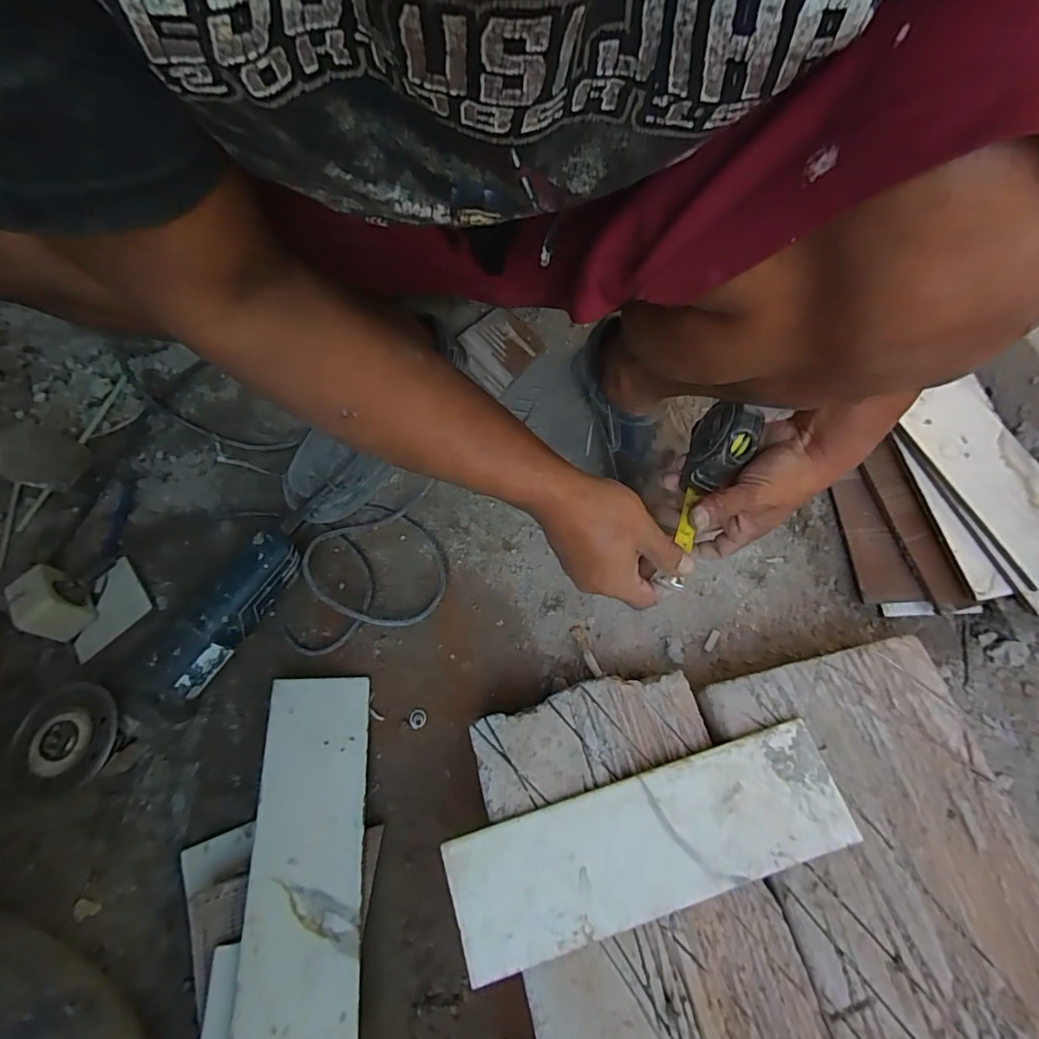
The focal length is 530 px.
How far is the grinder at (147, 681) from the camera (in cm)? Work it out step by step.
Endpoints: (13, 783), (300, 560)
Actual size ≈ 35.3 cm
Apparent size = √((300 − 13)² + (783 − 560)²) = 363 px
Distance from the camera = focal length × actual size ÷ apparent size = 530 × 35.3 ÷ 363 = 51.5 cm
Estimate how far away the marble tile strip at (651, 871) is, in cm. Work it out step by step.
Endpoints: (455, 919), (829, 775)
Actual size ≈ 30.5 cm
Apparent size = √((829 − 455)² + (919 − 775)²) = 401 px
Distance from the camera = focal length × actual size ÷ apparent size = 530 × 30.5 ÷ 401 = 40.3 cm
